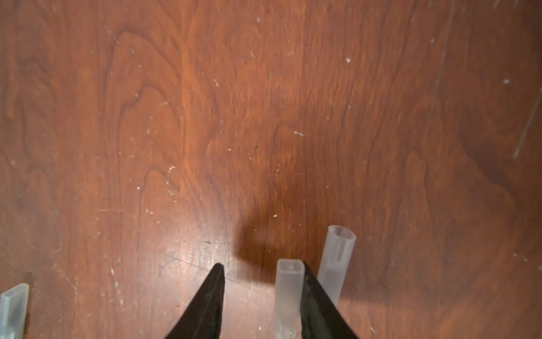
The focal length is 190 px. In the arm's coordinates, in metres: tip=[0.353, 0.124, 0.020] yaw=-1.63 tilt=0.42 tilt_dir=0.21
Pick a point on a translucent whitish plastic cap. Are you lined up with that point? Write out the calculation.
Translucent whitish plastic cap: at (341, 238)
Where the gripper would land: (265, 262)
Gap right in the image ≈ 0.038 m
Gap up in the image ≈ 0.018 m
Image right, in the arm's axes = (cos(yaw), sin(yaw)) = (cos(-1.63), sin(-1.63)) = (-0.059, -0.998)
Image up, in the arm's axes = (-sin(yaw), cos(yaw)) = (0.998, -0.059)
Move = gap right * image right + gap up * image up = 0.038 * (-0.059, -0.998) + 0.018 * (0.998, -0.059) = (0.016, -0.039) m
Target = tip + move = (0.353, 0.124) + (0.016, -0.039) = (0.369, 0.085) m
Distance to move = sqrt(0.016^2 + (-0.039)^2) = 0.042 m
Lined up (within 0.02 m)? 0.042 >= 0.02, so no
